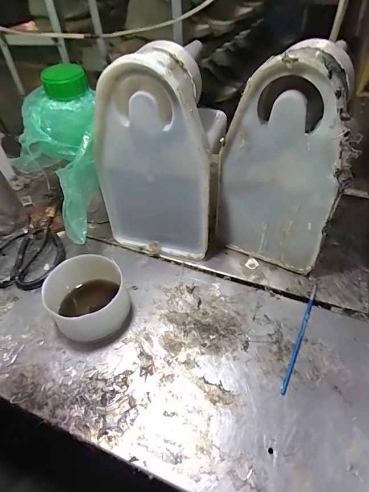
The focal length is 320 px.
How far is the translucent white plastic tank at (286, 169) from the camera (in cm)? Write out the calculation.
Opposite edges: (329, 40), (251, 255)
Actual size ≈ 27.6 cm
Size in the image = √((329 − 251)² + (255 − 40)²) = 229 px
Distance from the camera = focal length × actual size ÷ size in the image = 320 × 27.6 ÷ 229 = 38.6 cm
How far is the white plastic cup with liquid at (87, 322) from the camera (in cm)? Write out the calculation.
Opposite edges: (41, 298), (130, 298)
Actual size ≈ 10.5 cm
Size in the image = 130 − 41 = 89 px
Distance from the camera = focal length × actual size ÷ size in the image = 320 × 10.5 ÷ 89 = 37.8 cm
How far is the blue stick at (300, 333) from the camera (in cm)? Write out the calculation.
Opposite edges: (316, 284), (282, 395)
Actual size ≈ 13.6 cm
Size in the image = √((316 − 282)² + (395 − 284)²) = 116 px
Distance from the camera = focal length × actual size ÷ size in the image = 320 × 13.6 ÷ 116 = 37.5 cm
